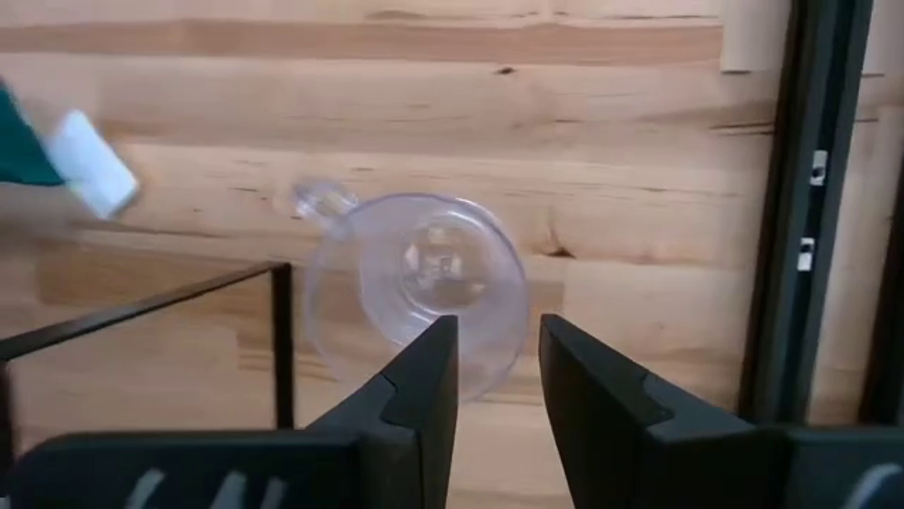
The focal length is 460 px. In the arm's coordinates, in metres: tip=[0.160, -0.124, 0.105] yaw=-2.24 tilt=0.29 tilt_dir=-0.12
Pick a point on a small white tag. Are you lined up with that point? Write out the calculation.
Small white tag: pixel (93, 161)
Spot straight below the gripper: (518, 264)
Error right in the picture ≈ -0.220 m
Error up in the picture ≈ 0.051 m
Picture right, in the arm's axes = (cos(yaw), sin(yaw)) = (cos(-2.24), sin(-2.24)) = (-0.620, -0.784)
Picture up, in the arm's axes = (-sin(yaw), cos(yaw)) = (0.784, -0.620)
Move = error right · picture right + error up · picture up = -0.220 · (-0.620, -0.784) + 0.051 · (0.784, -0.620) = (0.176, 0.141) m
Goal = tip + move = (0.160, -0.124) + (0.176, 0.141) = (0.336, 0.017) m
Length of the move = √(0.176² + 0.141²) = 0.226 m
Lined up (within 0.02 m)? 0.226 ≥ 0.02, so no
